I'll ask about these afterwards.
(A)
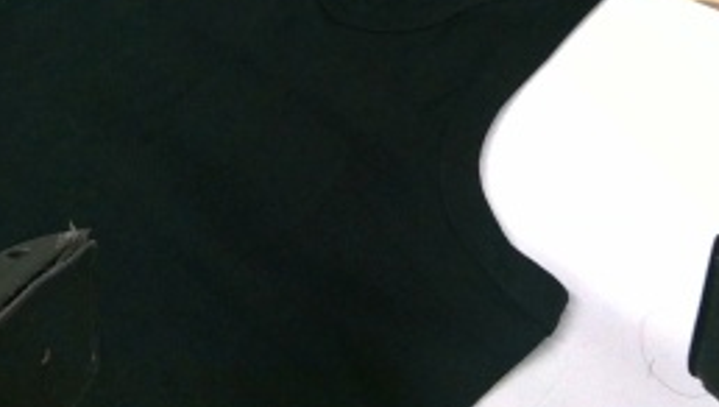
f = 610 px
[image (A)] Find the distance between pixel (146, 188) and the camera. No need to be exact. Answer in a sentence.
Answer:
The depth is 25cm.
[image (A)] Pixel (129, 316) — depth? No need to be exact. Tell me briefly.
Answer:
Looks like 22cm.
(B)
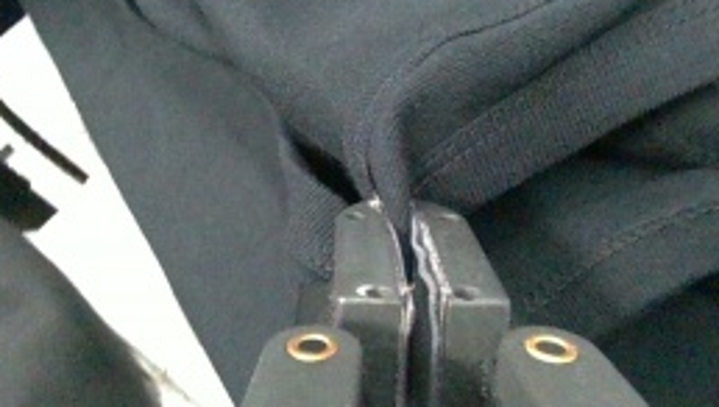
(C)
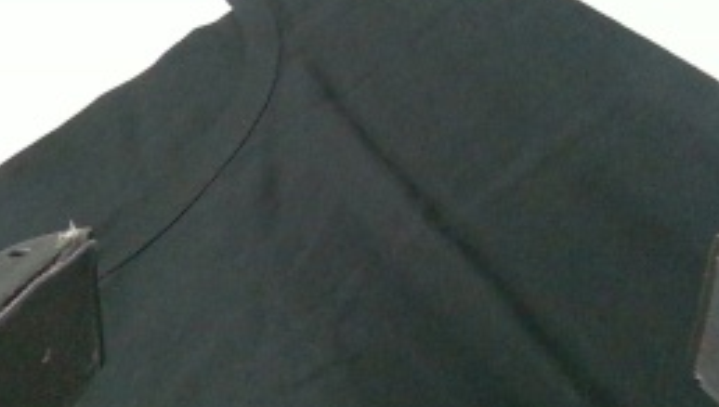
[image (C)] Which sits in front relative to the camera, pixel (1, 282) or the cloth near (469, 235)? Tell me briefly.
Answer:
Pixel (1, 282).
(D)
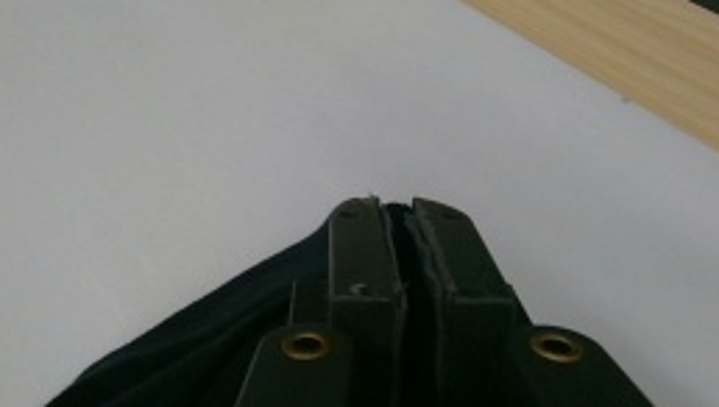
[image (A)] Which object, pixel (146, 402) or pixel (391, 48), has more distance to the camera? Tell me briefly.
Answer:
Pixel (391, 48), I'd say.
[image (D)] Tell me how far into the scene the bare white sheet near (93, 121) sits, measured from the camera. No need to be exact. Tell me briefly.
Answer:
28cm or so.
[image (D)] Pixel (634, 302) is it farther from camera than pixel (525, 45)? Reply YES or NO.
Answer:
NO.
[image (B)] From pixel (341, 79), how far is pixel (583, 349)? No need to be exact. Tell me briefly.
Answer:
Straight line: 7cm.
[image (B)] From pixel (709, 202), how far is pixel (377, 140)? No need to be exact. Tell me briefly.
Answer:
Just about 5cm.
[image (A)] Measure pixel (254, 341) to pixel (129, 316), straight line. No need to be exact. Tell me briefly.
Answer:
Roughly 5cm.
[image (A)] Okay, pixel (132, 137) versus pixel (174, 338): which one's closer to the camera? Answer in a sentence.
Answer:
Pixel (174, 338) is nearer the lens.
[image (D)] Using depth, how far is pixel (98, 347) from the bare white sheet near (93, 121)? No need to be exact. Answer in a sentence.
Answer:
I get 11cm.
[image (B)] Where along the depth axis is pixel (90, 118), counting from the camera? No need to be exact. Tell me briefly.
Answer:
Looks like 23cm.
